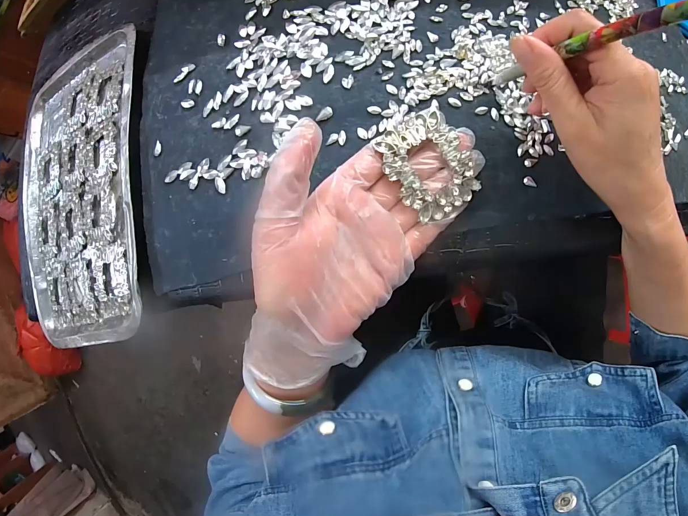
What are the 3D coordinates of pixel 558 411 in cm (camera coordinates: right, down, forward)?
(13.5, 10.2, 18.1)

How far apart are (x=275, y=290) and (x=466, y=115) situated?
0.166m

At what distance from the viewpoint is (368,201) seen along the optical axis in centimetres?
20.0

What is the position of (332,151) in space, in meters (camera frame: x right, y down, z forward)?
(-0.009, -0.072, 0.231)

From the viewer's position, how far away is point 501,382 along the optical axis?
0.746 ft

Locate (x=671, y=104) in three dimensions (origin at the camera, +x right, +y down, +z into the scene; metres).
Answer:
(0.266, -0.136, 0.175)

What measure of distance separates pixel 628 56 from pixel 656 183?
0.072 metres

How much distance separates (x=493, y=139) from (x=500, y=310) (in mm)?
284

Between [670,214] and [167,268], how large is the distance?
35.7cm

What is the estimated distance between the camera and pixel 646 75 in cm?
10.3

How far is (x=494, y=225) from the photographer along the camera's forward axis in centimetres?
21.6

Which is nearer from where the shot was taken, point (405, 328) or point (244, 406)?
point (244, 406)

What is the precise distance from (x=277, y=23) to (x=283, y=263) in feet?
0.648

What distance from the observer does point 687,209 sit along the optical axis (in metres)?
0.182

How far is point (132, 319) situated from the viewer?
0.825 ft

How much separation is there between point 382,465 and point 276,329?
4.49 inches

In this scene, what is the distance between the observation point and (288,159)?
0.162 metres

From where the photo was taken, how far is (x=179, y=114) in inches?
9.90

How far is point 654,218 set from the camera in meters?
0.140
